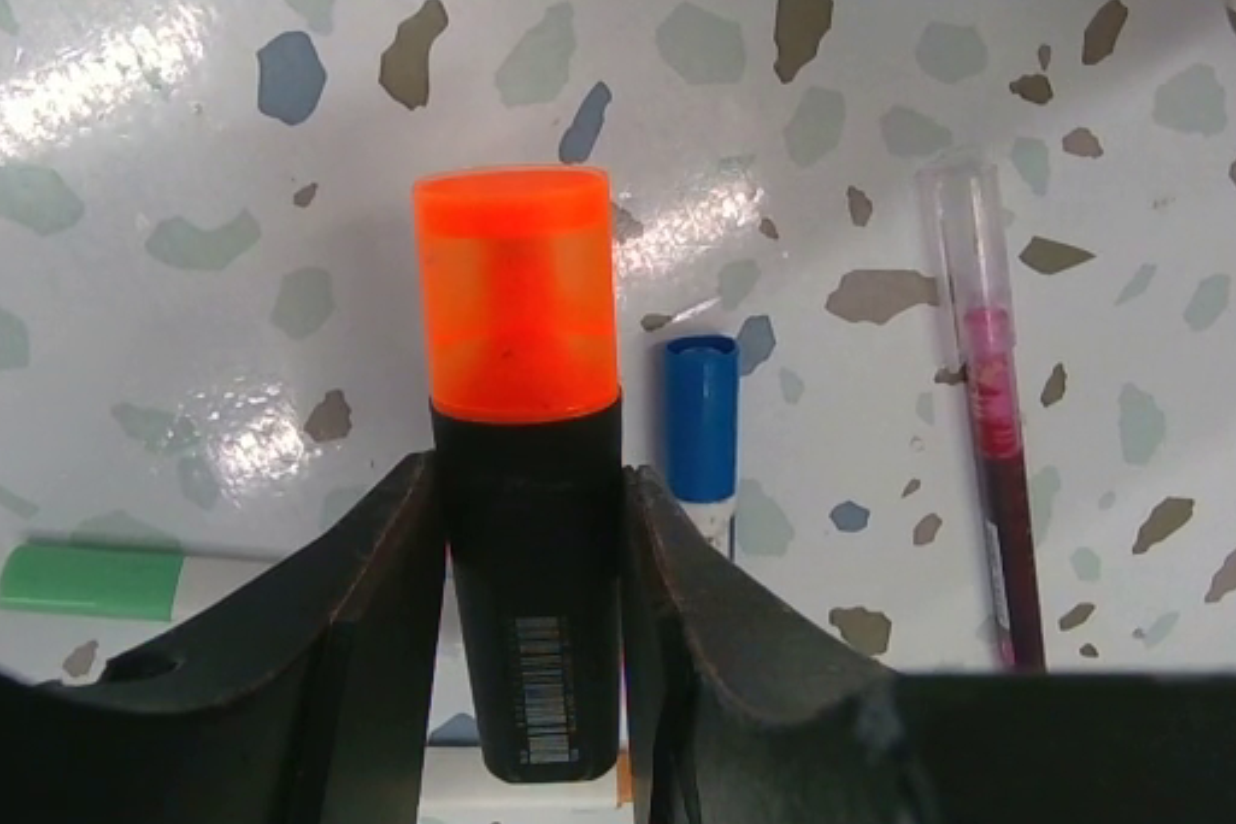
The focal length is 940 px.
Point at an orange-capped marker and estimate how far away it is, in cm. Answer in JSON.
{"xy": [511, 237], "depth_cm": 11.9}
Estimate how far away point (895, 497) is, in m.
0.214
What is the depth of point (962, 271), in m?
0.197
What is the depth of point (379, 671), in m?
0.088
